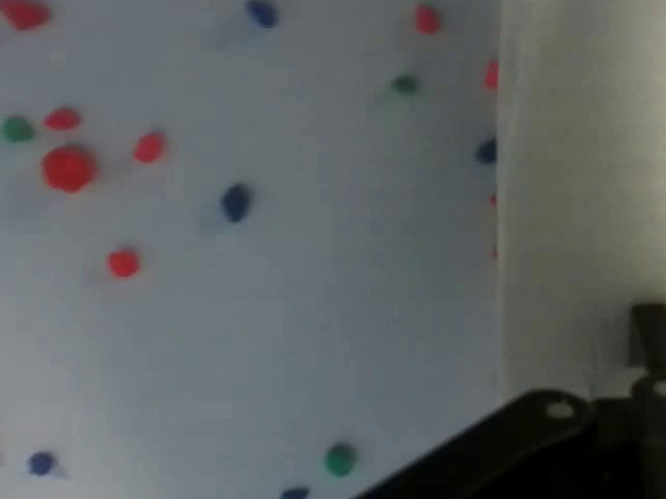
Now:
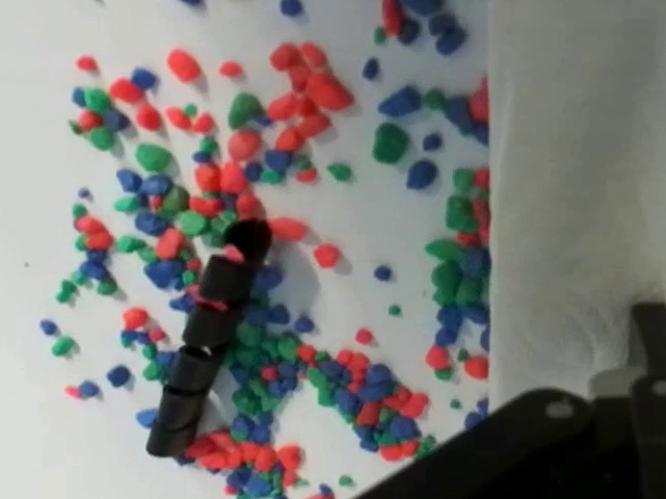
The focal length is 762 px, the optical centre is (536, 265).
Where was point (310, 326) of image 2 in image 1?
out of view
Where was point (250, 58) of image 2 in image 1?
out of view
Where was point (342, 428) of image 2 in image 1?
out of view
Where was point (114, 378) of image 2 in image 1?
out of view
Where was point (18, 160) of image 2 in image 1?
out of view
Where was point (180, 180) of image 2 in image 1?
out of view
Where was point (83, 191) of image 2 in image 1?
out of view
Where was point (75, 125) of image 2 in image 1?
out of view
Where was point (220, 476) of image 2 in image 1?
out of view
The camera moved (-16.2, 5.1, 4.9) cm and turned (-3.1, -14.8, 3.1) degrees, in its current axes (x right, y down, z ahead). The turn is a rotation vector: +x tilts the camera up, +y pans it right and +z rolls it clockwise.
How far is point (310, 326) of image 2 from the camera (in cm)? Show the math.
Match in image 1: out of view, so can't triangulate
Depth ≈ 19.2 cm
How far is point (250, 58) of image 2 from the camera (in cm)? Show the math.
Match in image 1: out of view, so can't triangulate
Depth ≈ 16.7 cm
